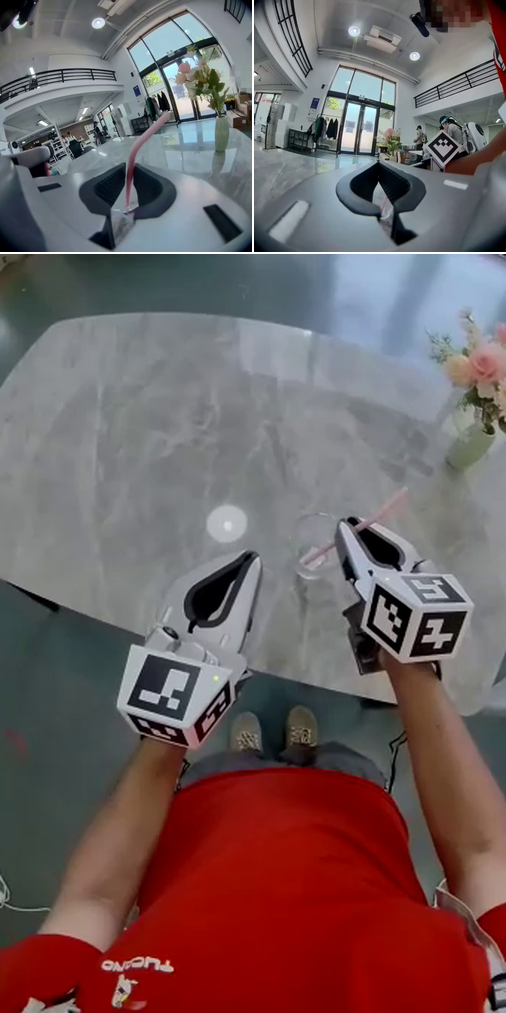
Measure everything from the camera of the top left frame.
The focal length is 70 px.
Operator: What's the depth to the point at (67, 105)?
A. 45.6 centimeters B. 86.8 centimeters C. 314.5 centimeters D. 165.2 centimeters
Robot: C
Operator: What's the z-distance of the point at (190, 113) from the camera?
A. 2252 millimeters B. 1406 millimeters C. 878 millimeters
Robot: A
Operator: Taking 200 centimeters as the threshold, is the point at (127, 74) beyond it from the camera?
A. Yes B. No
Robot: A
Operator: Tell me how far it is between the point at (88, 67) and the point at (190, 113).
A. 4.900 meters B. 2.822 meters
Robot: A
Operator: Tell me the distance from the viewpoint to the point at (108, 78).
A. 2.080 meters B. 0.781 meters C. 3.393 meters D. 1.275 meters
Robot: C
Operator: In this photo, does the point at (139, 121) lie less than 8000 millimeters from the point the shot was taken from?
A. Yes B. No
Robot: A
